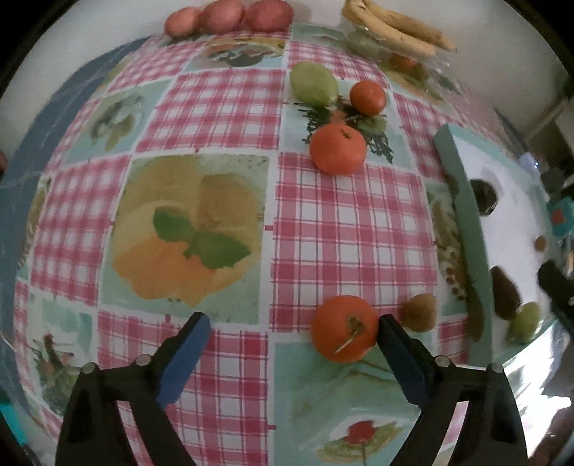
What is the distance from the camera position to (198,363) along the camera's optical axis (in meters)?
0.109

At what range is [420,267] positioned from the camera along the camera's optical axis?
141mm

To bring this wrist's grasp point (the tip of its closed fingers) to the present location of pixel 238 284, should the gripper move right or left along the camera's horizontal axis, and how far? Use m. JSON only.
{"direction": "left", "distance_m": 0.030}

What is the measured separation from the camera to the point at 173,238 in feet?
0.415

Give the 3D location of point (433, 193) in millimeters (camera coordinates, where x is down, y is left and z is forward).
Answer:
(-52, -126, 161)

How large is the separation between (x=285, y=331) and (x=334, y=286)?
4.0cm

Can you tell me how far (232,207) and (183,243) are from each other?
0.128ft

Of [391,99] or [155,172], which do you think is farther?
[391,99]

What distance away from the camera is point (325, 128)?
0.125 metres

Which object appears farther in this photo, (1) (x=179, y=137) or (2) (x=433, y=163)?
(2) (x=433, y=163)

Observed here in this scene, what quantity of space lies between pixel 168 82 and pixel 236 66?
8.0cm

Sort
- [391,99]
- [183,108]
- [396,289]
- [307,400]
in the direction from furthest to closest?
[391,99] → [183,108] → [396,289] → [307,400]

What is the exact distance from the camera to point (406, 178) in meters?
0.160

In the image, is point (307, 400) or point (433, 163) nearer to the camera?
point (307, 400)

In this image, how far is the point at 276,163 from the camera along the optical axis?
148mm

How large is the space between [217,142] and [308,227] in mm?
96

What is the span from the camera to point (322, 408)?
0.110 m

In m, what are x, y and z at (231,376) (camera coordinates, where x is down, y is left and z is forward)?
(0.072, 0.034, 0.110)

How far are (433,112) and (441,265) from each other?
0.657ft

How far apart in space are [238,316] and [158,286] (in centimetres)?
5.4

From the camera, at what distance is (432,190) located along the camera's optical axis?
0.161 metres

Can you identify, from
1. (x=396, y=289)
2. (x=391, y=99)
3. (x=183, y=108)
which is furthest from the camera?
(x=391, y=99)

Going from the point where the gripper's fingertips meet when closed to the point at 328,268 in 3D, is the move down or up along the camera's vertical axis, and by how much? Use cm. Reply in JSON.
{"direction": "up", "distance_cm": 2.4}

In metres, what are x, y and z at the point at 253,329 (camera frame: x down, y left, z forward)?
(0.044, 0.021, 0.119)

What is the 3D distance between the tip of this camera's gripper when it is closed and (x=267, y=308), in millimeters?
15

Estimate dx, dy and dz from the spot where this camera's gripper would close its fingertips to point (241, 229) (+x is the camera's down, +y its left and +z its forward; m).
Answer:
(-0.049, 0.030, 0.003)

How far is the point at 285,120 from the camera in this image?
0.161 meters
